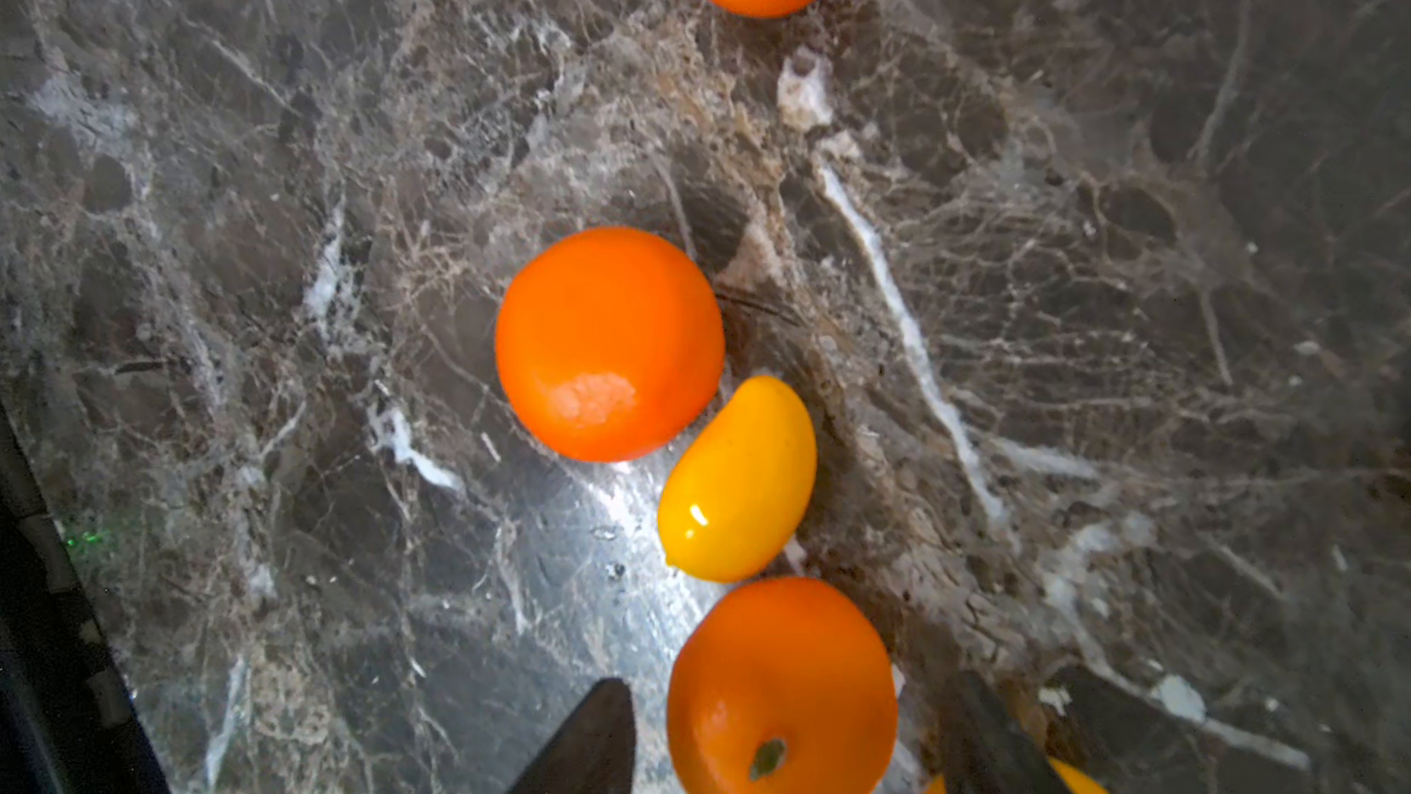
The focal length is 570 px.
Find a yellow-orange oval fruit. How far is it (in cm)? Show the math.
Location: (734, 499)
Edges: (680, 568), (805, 408)
Apparent size = √((805 - 680)² + (568 - 408)²) = 203 px
True size ≈ 3.7 cm
Distance = focal length × true size / apparent size = 570 × 3.7 / 203 = 10.4 cm
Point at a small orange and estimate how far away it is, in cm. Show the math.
Location: (610, 347)
Edges: (506, 395), (712, 292)
Apparent size = √((712 - 506)² + (395 - 292)²) = 230 px
True size ≈ 4.2 cm
Distance = focal length × true size / apparent size = 570 × 4.2 / 230 = 10.4 cm
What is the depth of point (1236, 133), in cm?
11.2
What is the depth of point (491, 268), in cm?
13.9
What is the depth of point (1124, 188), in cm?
11.5
